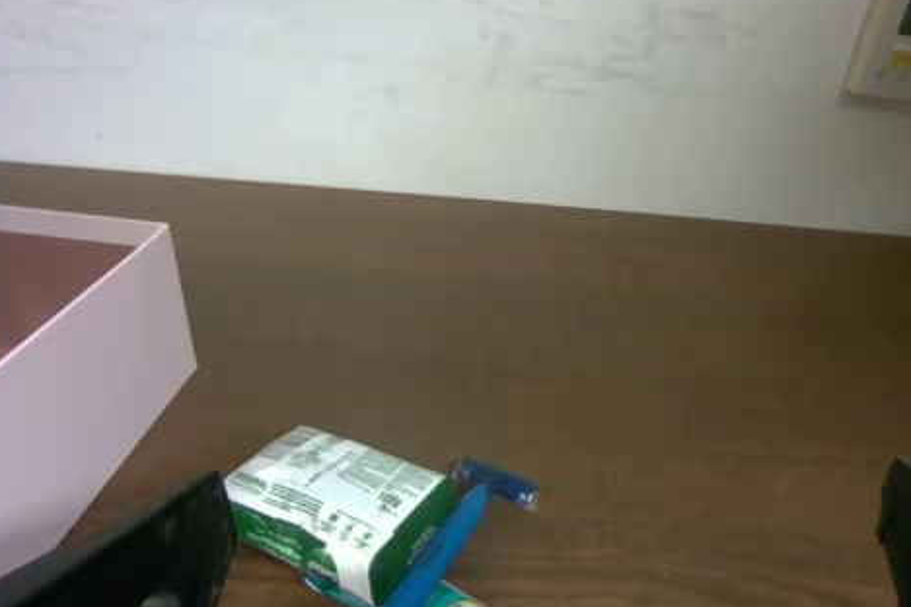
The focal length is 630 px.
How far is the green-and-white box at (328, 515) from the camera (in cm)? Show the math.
True size ≈ 5.3 cm
Endpoints: (302, 568), (363, 447)
Size in pixels = √((363 - 302)² + (568 - 447)²) = 136 px
Distance = focal length × true size / size in pixels = 630 × 5.3 / 136 = 24.6 cm
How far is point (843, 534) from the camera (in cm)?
31.1
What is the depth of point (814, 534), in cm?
30.9
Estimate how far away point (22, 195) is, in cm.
52.9
